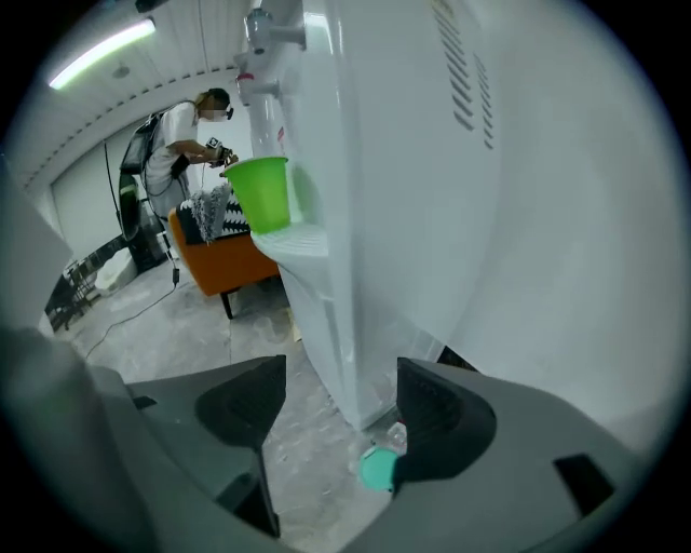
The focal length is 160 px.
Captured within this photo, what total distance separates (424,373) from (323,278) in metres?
0.083

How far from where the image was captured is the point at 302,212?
181 mm

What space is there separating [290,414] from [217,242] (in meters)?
0.638

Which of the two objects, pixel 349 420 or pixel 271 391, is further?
pixel 349 420

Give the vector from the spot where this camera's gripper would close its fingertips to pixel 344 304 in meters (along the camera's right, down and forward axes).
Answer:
(0.008, -0.038, 0.000)

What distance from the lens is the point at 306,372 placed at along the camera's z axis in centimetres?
48.4

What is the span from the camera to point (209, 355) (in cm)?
52.0

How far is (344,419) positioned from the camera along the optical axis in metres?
0.355

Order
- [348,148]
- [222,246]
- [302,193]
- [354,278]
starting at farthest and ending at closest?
[222,246], [302,193], [354,278], [348,148]

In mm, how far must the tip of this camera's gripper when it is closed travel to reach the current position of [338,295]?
43

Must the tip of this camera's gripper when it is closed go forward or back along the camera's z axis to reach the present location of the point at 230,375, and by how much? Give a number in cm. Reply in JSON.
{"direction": "back", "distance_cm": 5.2}

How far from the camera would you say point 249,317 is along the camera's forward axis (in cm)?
71.6

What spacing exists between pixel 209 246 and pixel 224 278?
0.490 ft

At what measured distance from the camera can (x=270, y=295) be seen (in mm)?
856

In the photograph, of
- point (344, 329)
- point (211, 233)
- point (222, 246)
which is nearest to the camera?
point (344, 329)

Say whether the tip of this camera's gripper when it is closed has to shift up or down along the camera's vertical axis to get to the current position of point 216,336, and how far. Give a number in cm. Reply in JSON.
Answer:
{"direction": "down", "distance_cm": 19.9}

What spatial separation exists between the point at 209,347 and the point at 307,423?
52.8 centimetres

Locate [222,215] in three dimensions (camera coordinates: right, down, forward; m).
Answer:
(-0.427, -0.231, 0.481)

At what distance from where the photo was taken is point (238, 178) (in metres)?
0.131

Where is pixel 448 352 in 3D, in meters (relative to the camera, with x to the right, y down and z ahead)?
(0.311, 0.213, 0.412)

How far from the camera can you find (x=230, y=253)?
1.894ft

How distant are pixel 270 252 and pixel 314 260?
48mm

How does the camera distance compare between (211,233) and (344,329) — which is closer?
(344,329)

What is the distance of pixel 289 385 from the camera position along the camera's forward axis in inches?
17.56

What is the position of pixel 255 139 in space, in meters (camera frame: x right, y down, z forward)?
(-0.148, -0.237, 0.204)

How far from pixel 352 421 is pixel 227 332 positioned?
0.647 meters
